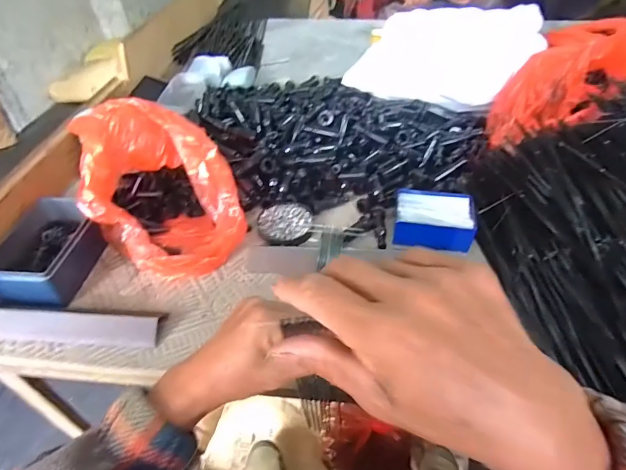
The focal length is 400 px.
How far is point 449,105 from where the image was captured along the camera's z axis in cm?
83.9

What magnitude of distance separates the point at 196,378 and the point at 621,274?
466mm

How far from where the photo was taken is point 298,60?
1.12 m

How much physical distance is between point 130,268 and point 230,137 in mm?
281

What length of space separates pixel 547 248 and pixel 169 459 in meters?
0.49

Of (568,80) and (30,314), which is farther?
(568,80)

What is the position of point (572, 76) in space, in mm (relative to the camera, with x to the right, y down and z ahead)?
(472, -287, 736)

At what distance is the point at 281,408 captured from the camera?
1.06 metres

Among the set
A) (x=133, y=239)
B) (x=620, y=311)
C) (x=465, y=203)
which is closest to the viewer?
(x=620, y=311)

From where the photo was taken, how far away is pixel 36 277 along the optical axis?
0.48 meters

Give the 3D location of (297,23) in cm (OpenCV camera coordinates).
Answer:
(-5.1, -70.7, 135.0)

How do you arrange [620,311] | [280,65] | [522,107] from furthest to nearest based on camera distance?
[280,65] → [522,107] → [620,311]

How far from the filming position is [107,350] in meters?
0.47

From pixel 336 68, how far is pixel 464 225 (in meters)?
0.67

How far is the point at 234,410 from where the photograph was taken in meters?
1.10

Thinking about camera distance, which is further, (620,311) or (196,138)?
(196,138)

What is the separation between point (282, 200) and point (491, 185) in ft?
1.06

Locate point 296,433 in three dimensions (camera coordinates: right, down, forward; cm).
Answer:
(-4.3, 50.9, 103.7)

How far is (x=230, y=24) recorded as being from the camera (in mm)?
1263

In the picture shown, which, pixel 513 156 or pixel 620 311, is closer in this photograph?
pixel 620 311

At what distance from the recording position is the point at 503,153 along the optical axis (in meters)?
0.62

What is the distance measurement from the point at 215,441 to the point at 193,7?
1246mm

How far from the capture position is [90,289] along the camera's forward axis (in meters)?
0.54
